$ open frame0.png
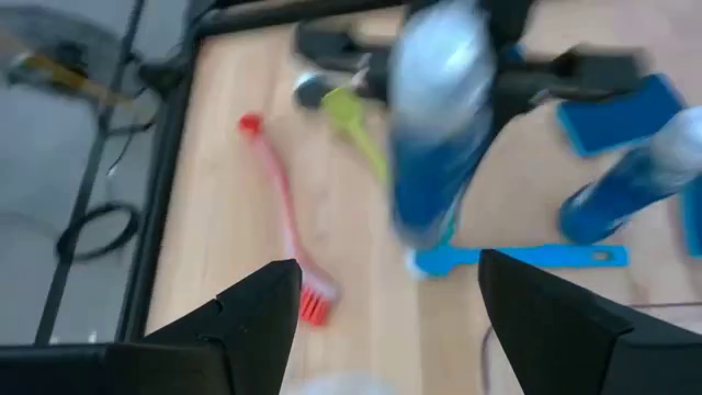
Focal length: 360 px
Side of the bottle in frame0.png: right.
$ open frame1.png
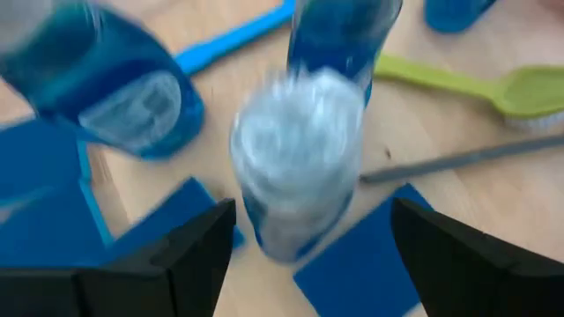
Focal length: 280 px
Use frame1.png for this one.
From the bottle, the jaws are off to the right as seen in the photo.
